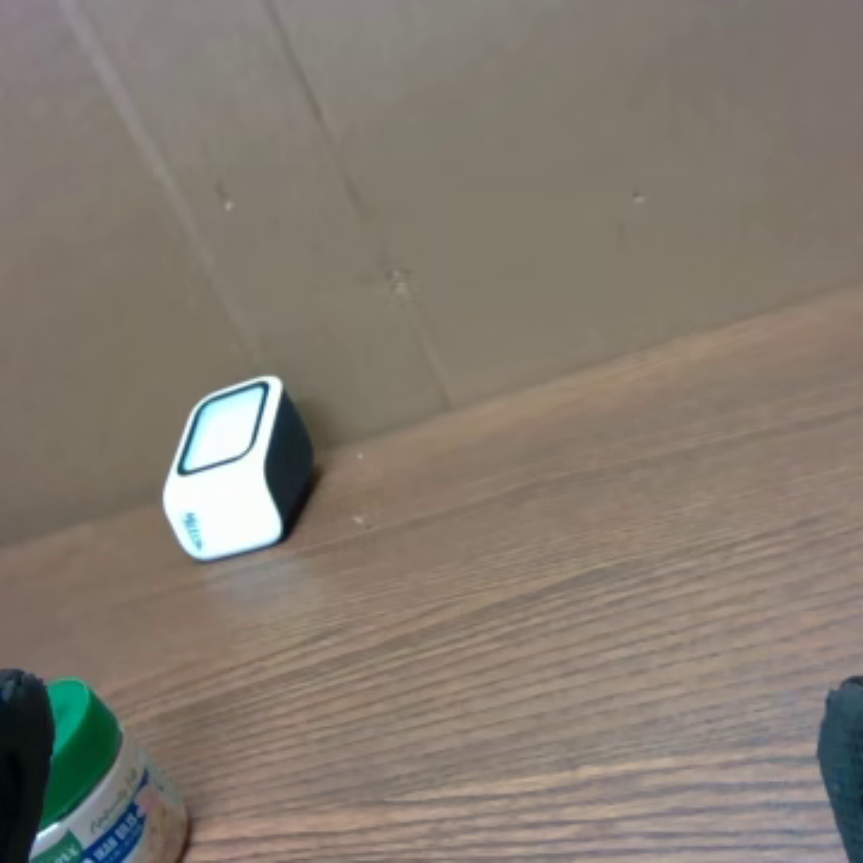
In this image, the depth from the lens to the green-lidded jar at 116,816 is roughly 311 mm.
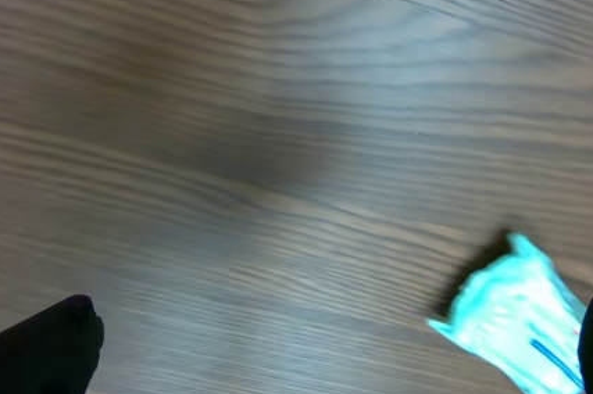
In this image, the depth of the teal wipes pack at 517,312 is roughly 276 mm.
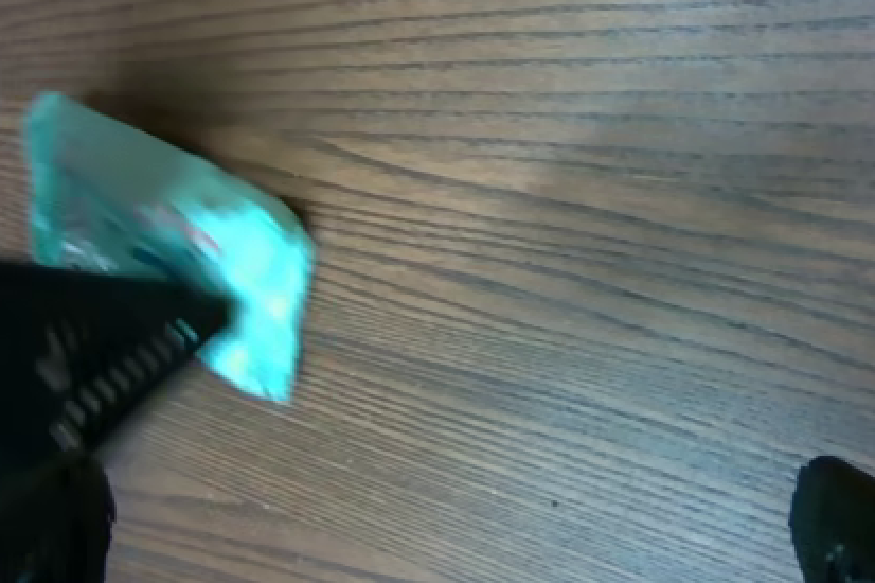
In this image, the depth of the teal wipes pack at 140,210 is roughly 237 mm.
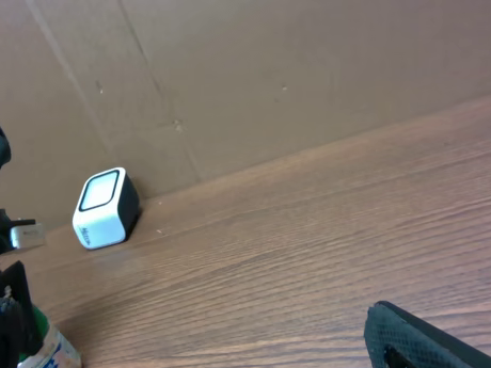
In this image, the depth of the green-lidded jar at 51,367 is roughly 312 mm.
